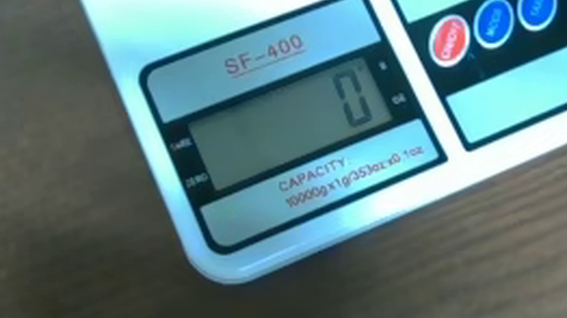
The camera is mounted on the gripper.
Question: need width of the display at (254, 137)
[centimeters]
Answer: Close to 1.9cm.

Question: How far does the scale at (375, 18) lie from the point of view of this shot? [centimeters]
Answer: 19.7cm.

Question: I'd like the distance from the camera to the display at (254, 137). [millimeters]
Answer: 187mm.

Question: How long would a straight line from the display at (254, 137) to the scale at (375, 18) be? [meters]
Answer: 0.049m or so.

